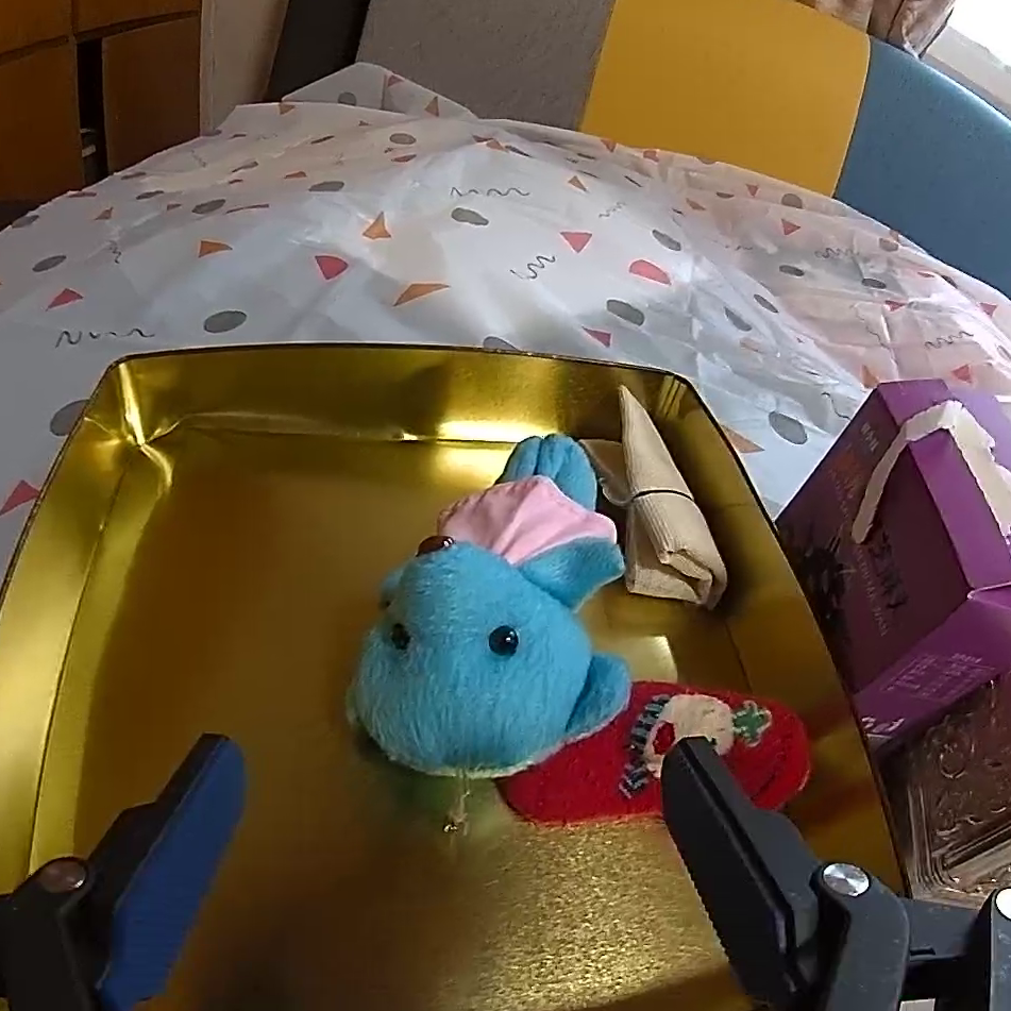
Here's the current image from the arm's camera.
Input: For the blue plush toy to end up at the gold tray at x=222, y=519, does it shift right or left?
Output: left
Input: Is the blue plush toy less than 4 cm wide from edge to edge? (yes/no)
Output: no
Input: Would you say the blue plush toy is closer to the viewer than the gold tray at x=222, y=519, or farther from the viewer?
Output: closer
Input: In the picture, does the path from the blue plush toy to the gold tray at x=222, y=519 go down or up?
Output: up
